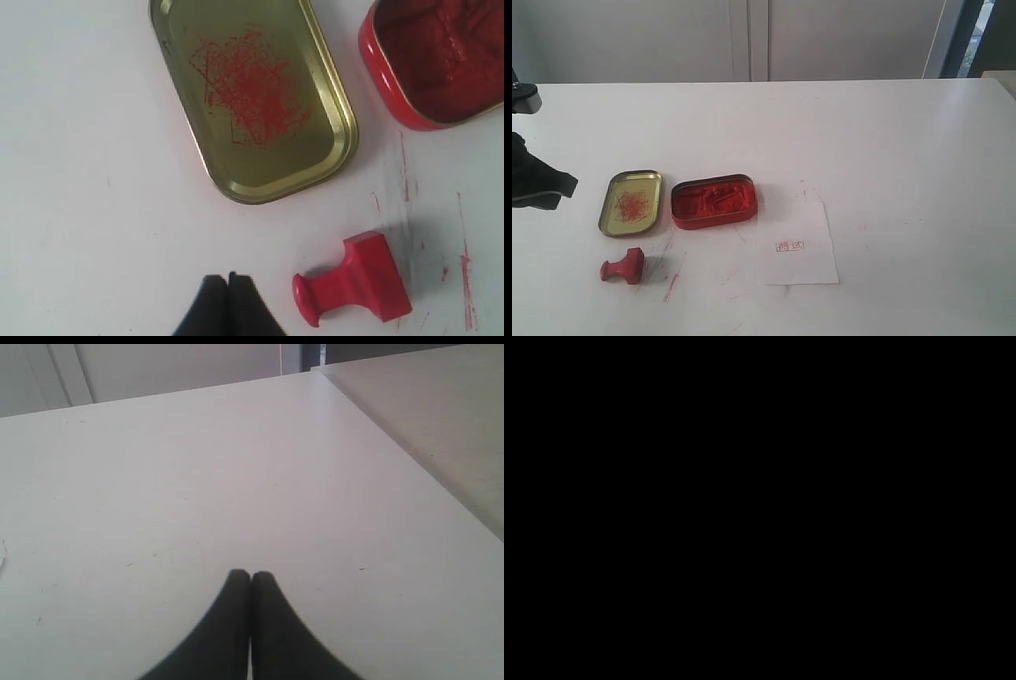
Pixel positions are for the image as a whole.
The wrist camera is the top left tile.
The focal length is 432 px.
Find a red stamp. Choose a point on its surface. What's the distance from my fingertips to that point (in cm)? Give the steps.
Where the fingertips would meet: at (227, 307), depth ~ 12.0 cm
Red stamp: at (354, 288), depth ~ 22.3 cm
Forward = object depth - fingertip depth = 22.3 - 12.0 = 10.3 cm
Right of the fingertips ~ 6.6 cm
Down from the fingertips ~ 1.8 cm
Straight-line distance = sqrt(forward**2 + right**2 + down**2) = sqrt(10.3**2 + 6.6**2 + 1.8**2) = 12.4 cm
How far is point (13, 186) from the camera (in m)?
0.227
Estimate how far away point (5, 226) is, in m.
0.225
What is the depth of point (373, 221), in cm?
24.1
